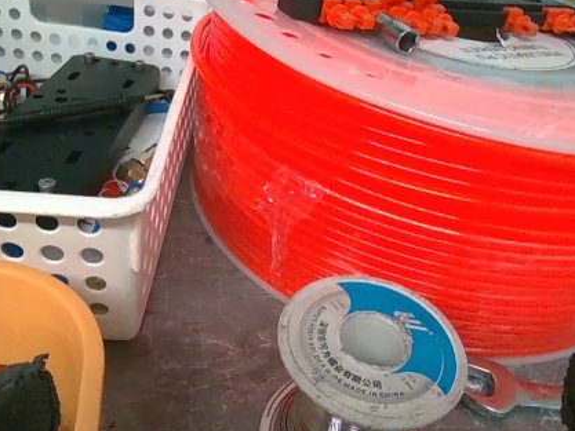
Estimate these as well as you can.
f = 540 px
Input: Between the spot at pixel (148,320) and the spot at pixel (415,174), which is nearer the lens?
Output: the spot at pixel (415,174)
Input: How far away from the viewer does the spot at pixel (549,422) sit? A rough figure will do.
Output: 234mm
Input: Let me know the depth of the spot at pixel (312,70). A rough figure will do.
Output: 211mm
